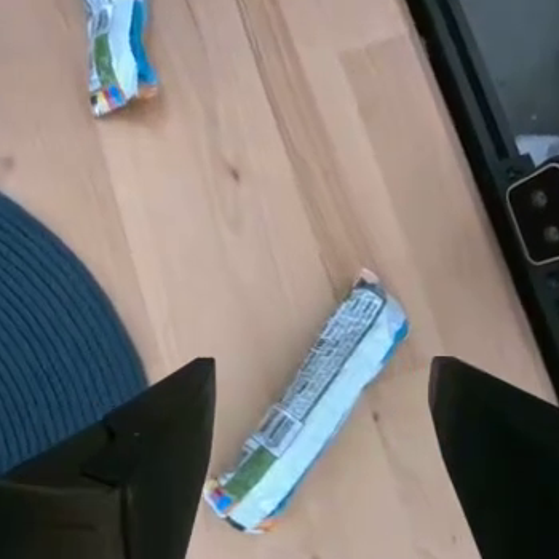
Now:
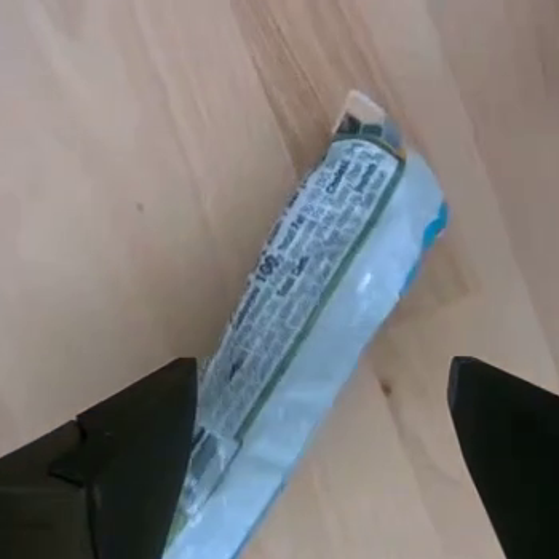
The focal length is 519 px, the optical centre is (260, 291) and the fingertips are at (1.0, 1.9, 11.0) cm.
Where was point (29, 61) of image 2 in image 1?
[216, 244]
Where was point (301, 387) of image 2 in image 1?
[333, 400]
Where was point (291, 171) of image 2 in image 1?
[332, 300]
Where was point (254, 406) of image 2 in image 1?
[311, 405]
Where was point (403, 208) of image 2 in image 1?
[384, 321]
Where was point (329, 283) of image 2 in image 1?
[349, 352]
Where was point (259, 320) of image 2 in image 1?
[315, 367]
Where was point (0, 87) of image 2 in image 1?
[201, 254]
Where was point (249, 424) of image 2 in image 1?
[308, 414]
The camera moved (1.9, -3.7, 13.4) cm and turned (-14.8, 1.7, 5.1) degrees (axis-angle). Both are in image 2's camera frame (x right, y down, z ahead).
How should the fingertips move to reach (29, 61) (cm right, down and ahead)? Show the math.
Match in image 1: (216, 244)
Lens distortion: small
Without the rotation = (216, 244) rotated by (14.8, -1.7, -5.1) degrees = (187, 107)
Disparity in x = 187 − 29 = 158 px
Pixels from centre = 187 − 260 = -73 px
Depth = (focal length × move right − pixels from centre × move ahead) ÷ disparity = (519 × 1.9 − (-73) × 13.4) ÷ 158 = (986.1 − (-978.2)) ÷ 158 = 1964.3 ÷ 158 = 12.4 cm
Right of the camera = (x − centre x) × depth ÷ focal length = (29 − 260) × 12.4 ÷ 519 = -5.5 cm
Down from the camera = (y − centre y) × depth ÷ focal length = (61 − 291) × 12.4 ÷ 519 = -5.5 cm
Offset = (right, down, depth) − fingertips = (-5.5, -5.5, 12.4) − (1.0, 1.9, 11.0) = (-6.5, -7.4, 1.4) cm
Between the fingers? no
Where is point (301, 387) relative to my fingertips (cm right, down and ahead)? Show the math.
Match in image 1: (333, 400)
Lens distortion: small
Without the rotation = (333, 400) rotated by (14.8, -1.7, -5.1) degrees = (319, 258)
Disparity in y = 258 − 387 = -129 px
Pixels from centre = 258 − 291 = -33 px
Depth = (focal length × move down − pixels from centre × move ahead) ÷ disparity = (519 × (-3.7) − (-33) × 13.4) ÷ (-129) = (-1920.3 − (-442.2)) ÷ (-129) = -1478.1 ÷ (-129) = 11.5 cm
Right of the camera = (x − centre x) × depth ÷ focal length = (301 − 260) × 11.5 ÷ 519 = 0.9 cm
Down from the camera = (y − centre y) × depth ÷ focal length = (387 − 291) × 11.5 ÷ 519 = 2.1 cm
Offset = (right, down, depth) − fingertips = (0.9, 2.1, 11.5) − (1.0, 1.9, 11.0) = (-0.1, 0.2, 0.5) cm
Between the fingers? yes
